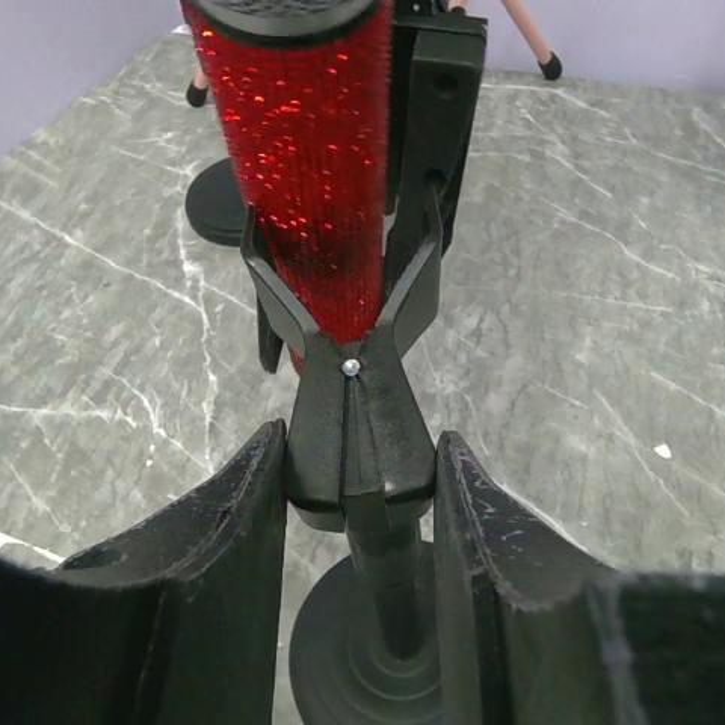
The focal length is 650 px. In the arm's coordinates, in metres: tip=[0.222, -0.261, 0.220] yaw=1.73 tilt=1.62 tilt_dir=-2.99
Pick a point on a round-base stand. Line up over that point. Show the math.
Round-base stand: pixel (355, 686)
Spot straight below the gripper: (368, 442)
Offset right in the image ~ -0.028 m
Offset up in the image ~ 0.001 m
Image right, in the arm's axes = (cos(yaw), sin(yaw)) = (cos(1.73), sin(1.73)) = (-0.159, 0.987)
Image up, in the arm's axes = (-sin(yaw), cos(yaw)) = (-0.987, -0.159)
Move = offset right * image right + offset up * image up = -0.028 * (-0.159, 0.987) + 0.001 * (-0.987, -0.159) = (0.003, -0.028) m
Goal = tip + move = (0.222, -0.261) + (0.003, -0.028) = (0.225, -0.289) m
Length of the move = sqrt(0.003**2 + (-0.028)**2) = 0.028 m
Lined up already (within 0.02 m)? 0.028 >= 0.02, so no
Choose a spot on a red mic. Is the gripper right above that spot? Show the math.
Red mic: pixel (292, 53)
Spot straight below the gripper: (368, 442)
Offset right in the image ~ -0.007 m
Offset up in the image ~ 0.040 m
Image right, in the arm's axes = (cos(yaw), sin(yaw)) = (cos(1.73), sin(1.73)) = (-0.159, 0.987)
Image up, in the arm's axes = (-sin(yaw), cos(yaw)) = (-0.987, -0.159)
Move = offset right * image right + offset up * image up = -0.007 * (-0.159, 0.987) + 0.040 * (-0.987, -0.159) = (-0.038, -0.013) m
Goal = tip + move = (0.222, -0.261) + (-0.038, -0.013) = (0.184, -0.274) m
Length of the move = sqrt((-0.038)**2 + (-0.013)**2) = 0.040 m
Lined up (within 0.02 m)? 0.040 >= 0.02, so no
